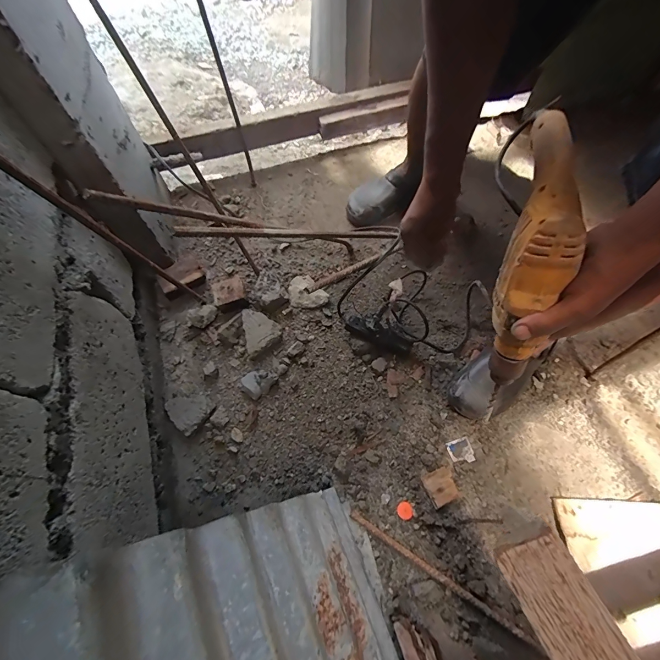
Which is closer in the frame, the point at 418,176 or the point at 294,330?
the point at 294,330

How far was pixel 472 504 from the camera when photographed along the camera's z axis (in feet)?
2.050

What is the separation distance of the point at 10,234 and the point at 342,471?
1.933 ft

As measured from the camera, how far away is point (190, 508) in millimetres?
636

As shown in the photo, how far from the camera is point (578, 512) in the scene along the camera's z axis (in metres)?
0.604

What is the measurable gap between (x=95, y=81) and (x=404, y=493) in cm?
95.6

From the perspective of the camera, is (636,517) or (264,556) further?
(636,517)

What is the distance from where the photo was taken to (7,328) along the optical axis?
35.5cm

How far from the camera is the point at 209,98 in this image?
200.2 cm

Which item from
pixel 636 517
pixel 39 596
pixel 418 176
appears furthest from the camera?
pixel 418 176

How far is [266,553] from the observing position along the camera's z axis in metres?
0.329

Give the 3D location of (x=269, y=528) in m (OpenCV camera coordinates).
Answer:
(-0.060, 0.199, 0.346)

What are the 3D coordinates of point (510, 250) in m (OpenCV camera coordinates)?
(0.187, -0.082, 0.357)

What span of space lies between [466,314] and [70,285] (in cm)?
74.6

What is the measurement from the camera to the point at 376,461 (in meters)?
0.652

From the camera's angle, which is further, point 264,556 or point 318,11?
point 318,11

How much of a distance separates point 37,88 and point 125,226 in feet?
0.869

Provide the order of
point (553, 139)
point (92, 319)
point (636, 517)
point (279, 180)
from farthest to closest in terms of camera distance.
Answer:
1. point (279, 180)
2. point (636, 517)
3. point (92, 319)
4. point (553, 139)

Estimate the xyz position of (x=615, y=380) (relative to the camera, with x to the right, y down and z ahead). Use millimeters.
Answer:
(603, 106, 729)

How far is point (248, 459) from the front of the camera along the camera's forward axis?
66.5 cm

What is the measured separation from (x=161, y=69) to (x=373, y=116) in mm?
1864

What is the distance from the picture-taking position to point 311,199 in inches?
38.87

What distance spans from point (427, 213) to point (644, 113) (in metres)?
1.287
